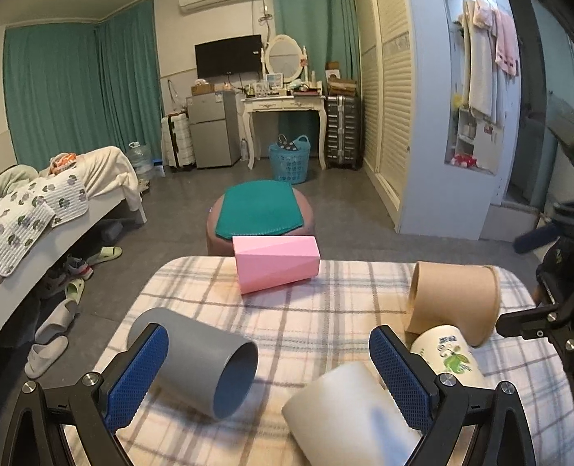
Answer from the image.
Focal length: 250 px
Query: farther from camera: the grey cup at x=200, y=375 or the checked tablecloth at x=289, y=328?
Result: The checked tablecloth
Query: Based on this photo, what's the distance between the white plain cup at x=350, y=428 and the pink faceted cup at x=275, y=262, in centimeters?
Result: ~19.3 cm
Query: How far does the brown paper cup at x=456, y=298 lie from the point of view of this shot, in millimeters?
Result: ~184 mm
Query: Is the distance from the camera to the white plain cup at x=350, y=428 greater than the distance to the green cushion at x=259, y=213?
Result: Nope
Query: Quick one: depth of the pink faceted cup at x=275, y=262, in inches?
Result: ~10.9 in
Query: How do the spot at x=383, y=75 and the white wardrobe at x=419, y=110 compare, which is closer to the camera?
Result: The white wardrobe at x=419, y=110
